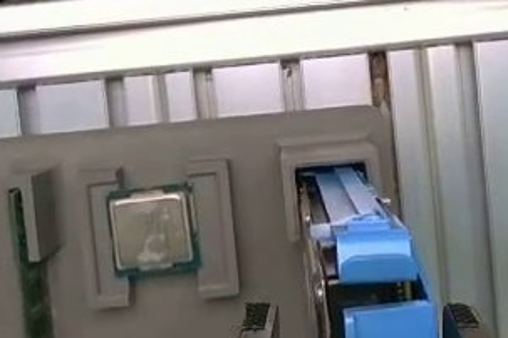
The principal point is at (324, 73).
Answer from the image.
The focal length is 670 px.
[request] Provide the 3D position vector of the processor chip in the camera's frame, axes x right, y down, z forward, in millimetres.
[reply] (-72, 65, 278)
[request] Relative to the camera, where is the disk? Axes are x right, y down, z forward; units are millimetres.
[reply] (11, 57, 143)
